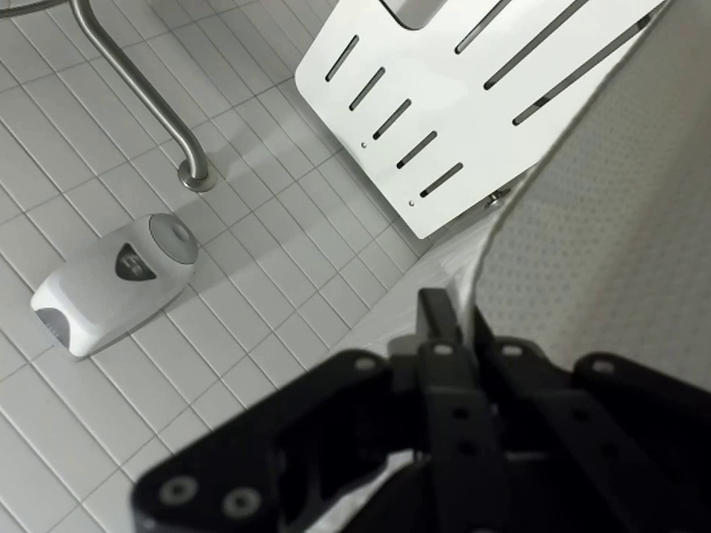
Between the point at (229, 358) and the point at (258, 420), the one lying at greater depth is the point at (229, 358).
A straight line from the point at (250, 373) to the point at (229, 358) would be 5 cm long.
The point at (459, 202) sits 126 cm from the camera.
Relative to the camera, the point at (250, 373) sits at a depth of 105 cm.
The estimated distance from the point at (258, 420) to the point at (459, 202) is 120 cm.
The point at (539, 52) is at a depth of 97 cm.
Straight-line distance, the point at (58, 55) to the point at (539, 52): 94 cm.
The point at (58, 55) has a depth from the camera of 110 cm.
